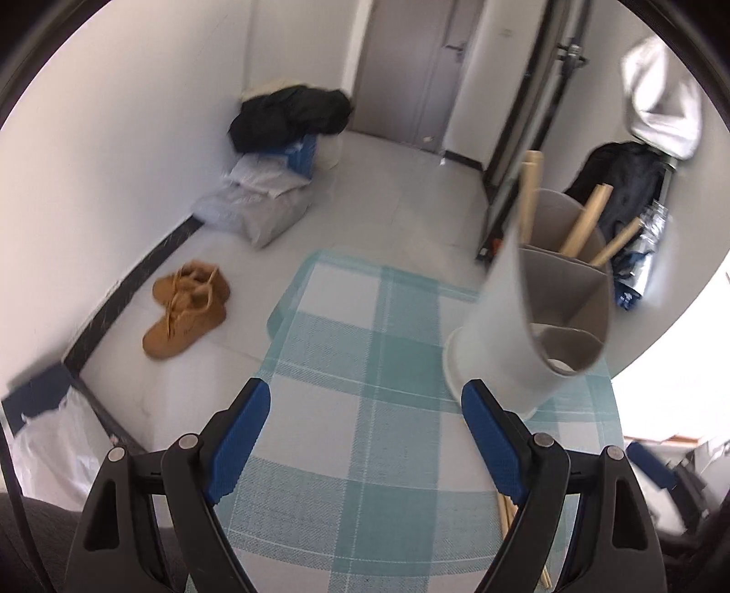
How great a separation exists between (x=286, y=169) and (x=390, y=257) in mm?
569

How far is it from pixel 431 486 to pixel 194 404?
0.593 m

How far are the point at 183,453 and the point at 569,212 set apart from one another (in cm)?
26.8

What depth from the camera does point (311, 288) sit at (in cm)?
28.7

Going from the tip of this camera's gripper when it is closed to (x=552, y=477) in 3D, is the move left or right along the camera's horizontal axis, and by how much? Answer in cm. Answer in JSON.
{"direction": "right", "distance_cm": 5.0}

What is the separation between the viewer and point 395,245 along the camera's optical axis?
1089mm

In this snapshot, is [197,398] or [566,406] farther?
[197,398]

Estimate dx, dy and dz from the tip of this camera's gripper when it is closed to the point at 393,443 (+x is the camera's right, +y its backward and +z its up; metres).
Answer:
(0.023, -0.072, -0.069)

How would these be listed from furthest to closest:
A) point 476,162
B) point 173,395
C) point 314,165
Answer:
1. point 476,162
2. point 314,165
3. point 173,395

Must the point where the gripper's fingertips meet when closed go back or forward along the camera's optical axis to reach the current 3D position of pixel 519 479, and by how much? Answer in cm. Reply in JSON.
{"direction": "back", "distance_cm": 7.1}

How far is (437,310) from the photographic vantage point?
12.06 inches

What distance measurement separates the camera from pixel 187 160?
2.403 feet

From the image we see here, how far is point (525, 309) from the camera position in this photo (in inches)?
5.82

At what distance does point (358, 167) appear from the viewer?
1.554m

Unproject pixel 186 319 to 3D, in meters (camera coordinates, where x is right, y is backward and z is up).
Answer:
(-0.442, -0.601, -0.020)

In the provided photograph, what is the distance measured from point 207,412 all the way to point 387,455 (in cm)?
53.8

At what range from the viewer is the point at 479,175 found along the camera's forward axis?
2002 millimetres

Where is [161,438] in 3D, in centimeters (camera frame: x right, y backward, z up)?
(-47.0, -47.7, -29.6)

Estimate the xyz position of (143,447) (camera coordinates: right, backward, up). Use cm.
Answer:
(-51.6, -44.8, -31.9)

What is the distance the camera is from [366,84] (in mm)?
1778

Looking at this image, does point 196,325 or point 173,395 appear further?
point 196,325

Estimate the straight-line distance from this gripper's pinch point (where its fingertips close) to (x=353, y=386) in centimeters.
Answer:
10.2

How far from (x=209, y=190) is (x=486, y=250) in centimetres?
115.5

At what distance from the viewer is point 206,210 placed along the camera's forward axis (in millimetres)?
879

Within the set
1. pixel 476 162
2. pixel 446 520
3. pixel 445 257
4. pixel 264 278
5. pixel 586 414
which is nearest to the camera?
pixel 446 520

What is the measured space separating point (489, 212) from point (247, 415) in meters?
1.617

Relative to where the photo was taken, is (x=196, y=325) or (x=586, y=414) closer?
(x=586, y=414)
